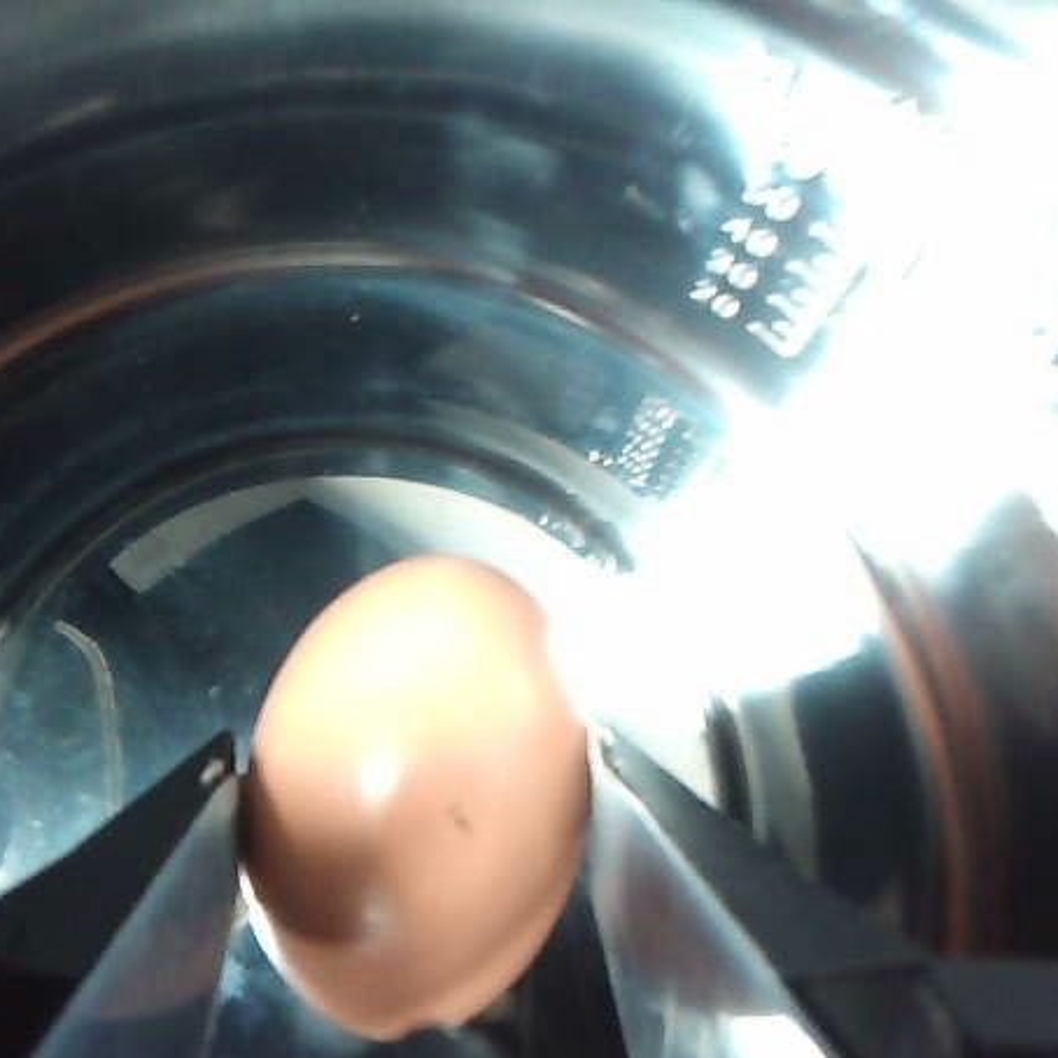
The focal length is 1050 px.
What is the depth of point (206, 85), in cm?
13.7
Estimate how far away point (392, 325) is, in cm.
17.6
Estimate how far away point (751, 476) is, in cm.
16.3
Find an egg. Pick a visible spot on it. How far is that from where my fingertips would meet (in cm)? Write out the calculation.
Where the fingertips would meet: pixel (416, 758), depth ~ 13.4 cm
Egg: pixel (415, 786), depth ~ 10.9 cm
Forward = object depth - fingertip depth = 10.9 - 13.4 = -2.5 cm
Right of the fingertips ~ 0.0 cm
Down from the fingertips ~ -0.2 cm
Straight-line distance = sqrt(forward**2 + right**2 + down**2) = sqrt((-2.5)**2 + 0.0**2 + (-0.2)**2) = 2.5 cm
